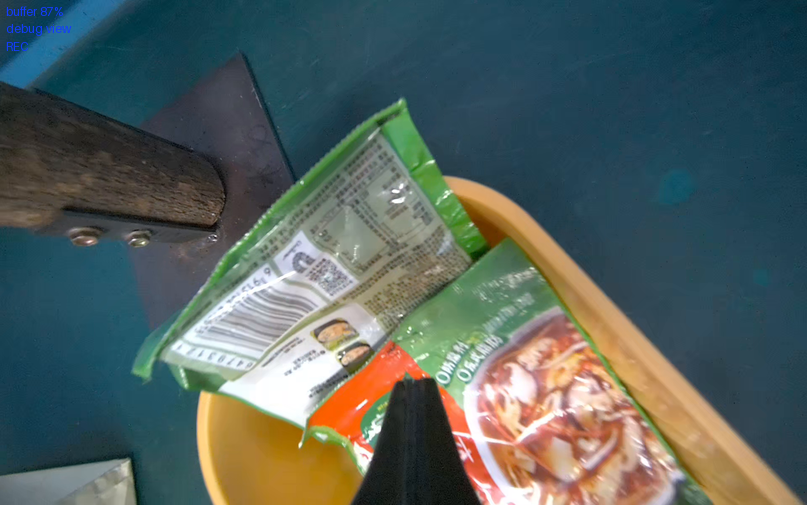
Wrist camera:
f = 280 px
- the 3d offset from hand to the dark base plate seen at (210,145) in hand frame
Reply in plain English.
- 14.1 cm left, 5.3 cm up and 14.6 cm forward in the gripper frame.
